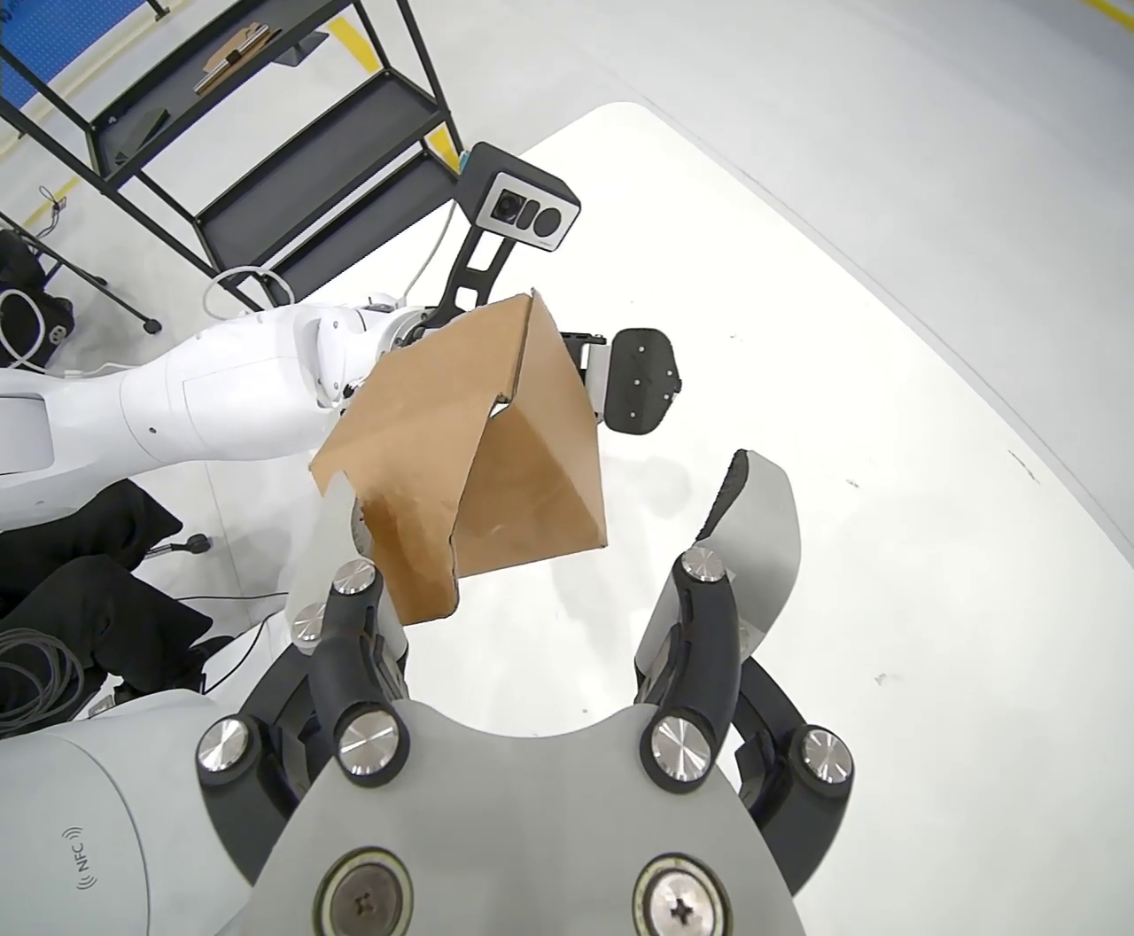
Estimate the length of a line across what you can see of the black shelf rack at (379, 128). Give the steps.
Physical size ~ 57.3 cm
Opposite edges: (210, 21), (255, 265)
Size in pixels = sqrt((255 - 210)**2 + (265 - 21)**2) = 248 px
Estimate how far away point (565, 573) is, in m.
0.39
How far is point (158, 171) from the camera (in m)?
1.77
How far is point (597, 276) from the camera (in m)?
0.48
